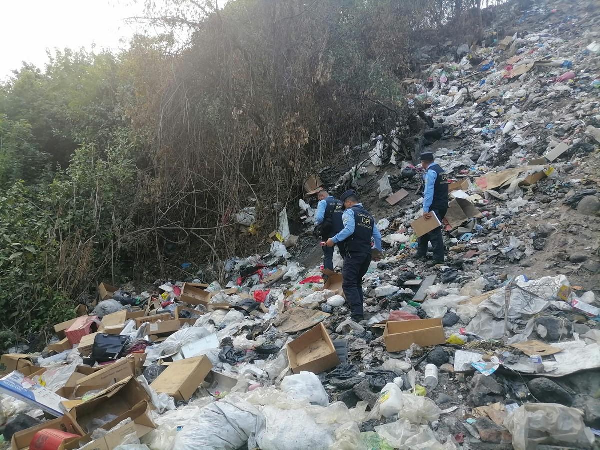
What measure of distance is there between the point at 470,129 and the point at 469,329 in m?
6.18

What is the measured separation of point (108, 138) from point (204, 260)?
4.28m

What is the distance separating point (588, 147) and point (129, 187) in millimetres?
8032

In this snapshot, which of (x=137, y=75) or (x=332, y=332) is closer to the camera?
(x=332, y=332)

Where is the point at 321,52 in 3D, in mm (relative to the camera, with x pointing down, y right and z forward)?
(-3348, 412, 7773)

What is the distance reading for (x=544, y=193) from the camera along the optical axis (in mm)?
5695

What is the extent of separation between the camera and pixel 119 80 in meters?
10.4

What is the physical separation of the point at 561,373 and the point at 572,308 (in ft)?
3.16

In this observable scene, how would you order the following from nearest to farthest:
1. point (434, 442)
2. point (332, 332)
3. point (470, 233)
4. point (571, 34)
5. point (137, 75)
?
1. point (434, 442)
2. point (332, 332)
3. point (470, 233)
4. point (137, 75)
5. point (571, 34)

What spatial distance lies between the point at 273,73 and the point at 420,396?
636 centimetres

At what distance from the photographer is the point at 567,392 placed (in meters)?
2.55

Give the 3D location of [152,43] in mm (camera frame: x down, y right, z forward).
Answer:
(-3211, -2608, 7105)

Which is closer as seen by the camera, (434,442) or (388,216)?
(434,442)

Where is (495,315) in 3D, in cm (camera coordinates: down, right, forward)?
(81, 174, 357)

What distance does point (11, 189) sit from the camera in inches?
276

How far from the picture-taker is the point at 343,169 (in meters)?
9.30

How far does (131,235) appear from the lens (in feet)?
25.9

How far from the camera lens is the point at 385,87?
8742 millimetres

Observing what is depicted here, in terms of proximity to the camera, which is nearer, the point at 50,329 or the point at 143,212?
the point at 50,329

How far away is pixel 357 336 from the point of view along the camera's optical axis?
3.97 meters

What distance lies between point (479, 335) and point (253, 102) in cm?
573

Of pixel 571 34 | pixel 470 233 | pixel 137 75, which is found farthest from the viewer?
pixel 571 34

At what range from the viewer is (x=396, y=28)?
11.1 m
